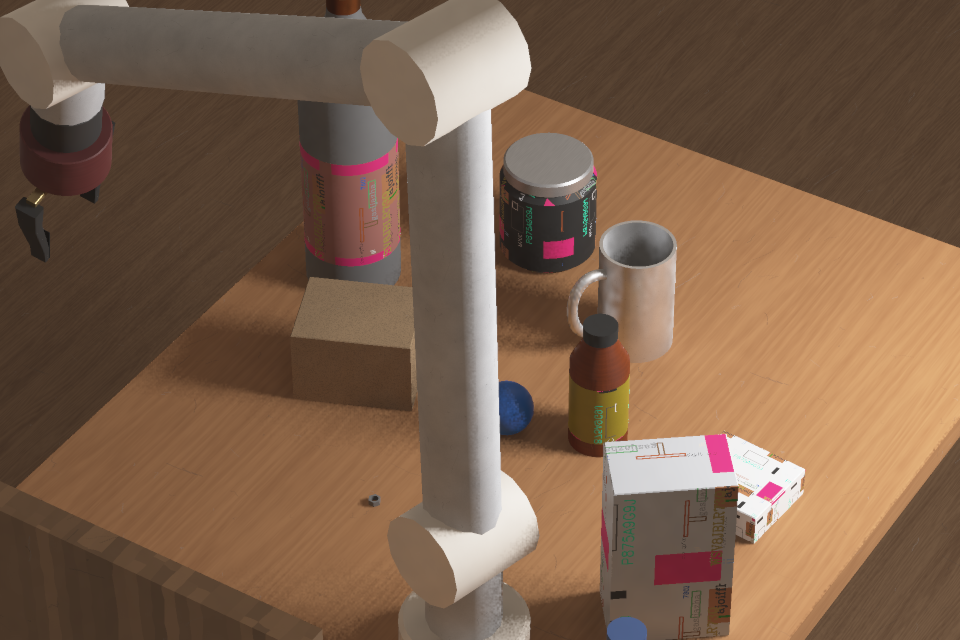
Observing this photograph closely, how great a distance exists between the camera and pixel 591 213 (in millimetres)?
2935

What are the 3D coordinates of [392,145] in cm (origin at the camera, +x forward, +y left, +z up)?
(284.7, 7.8, 15.5)

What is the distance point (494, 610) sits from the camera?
2.539m

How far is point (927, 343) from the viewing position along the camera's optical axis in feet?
9.443

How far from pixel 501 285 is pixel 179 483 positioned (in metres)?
0.384

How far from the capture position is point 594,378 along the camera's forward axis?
2707 millimetres

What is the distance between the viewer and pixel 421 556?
2485 mm

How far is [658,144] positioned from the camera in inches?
122.35

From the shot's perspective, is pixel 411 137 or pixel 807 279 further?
pixel 807 279

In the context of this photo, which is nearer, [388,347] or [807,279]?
[388,347]

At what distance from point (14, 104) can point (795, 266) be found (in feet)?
5.590

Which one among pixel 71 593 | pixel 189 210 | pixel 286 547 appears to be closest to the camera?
pixel 71 593

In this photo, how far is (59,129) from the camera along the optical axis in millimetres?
2635

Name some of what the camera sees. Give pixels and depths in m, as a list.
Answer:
- bottle [598,387]: 2.713 m
- jar [547,203]: 2.899 m

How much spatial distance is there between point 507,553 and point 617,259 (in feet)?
1.472

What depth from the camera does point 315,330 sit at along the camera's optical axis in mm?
2782

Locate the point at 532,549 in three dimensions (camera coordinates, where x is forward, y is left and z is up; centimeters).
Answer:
(252.1, -4.1, -18.1)

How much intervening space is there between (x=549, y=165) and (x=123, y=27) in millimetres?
556
